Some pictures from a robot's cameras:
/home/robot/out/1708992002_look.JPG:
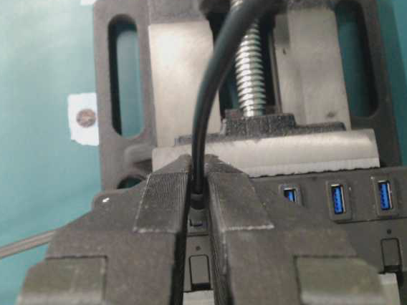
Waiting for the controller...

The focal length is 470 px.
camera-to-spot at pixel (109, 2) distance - 263 mm
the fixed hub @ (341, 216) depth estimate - 199 mm
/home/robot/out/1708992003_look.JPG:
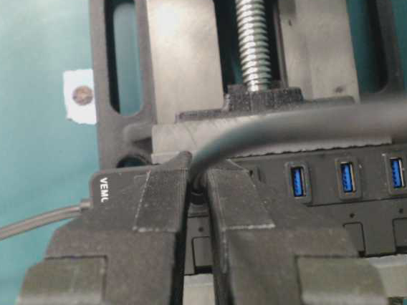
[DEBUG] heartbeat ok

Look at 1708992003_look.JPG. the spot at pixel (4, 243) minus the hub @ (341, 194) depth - 49 mm
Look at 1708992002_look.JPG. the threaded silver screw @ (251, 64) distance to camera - 223 mm
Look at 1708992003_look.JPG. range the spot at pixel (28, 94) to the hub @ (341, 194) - 168 mm
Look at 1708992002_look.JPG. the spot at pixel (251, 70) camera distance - 222 mm
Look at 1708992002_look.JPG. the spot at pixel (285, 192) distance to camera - 203 mm
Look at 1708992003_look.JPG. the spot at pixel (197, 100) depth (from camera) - 221 mm
